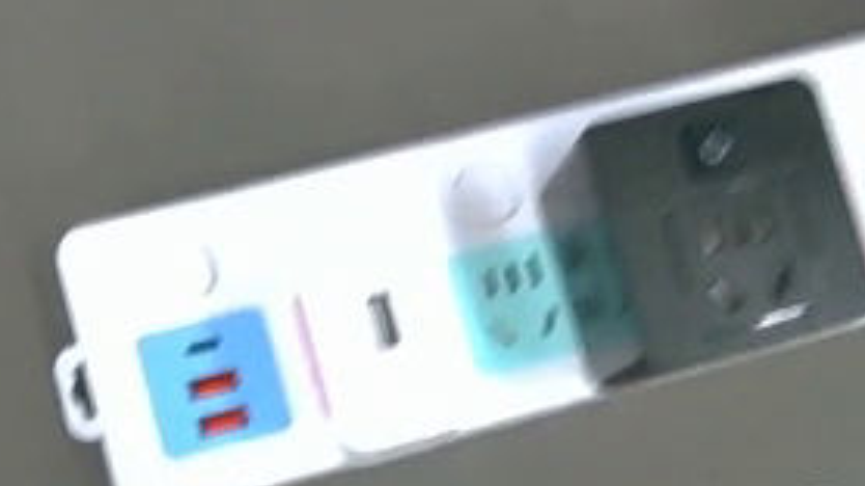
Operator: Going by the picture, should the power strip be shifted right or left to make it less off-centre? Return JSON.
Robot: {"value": "right"}
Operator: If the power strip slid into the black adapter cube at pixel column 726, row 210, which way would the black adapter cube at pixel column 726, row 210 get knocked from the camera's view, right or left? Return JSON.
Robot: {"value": "right"}
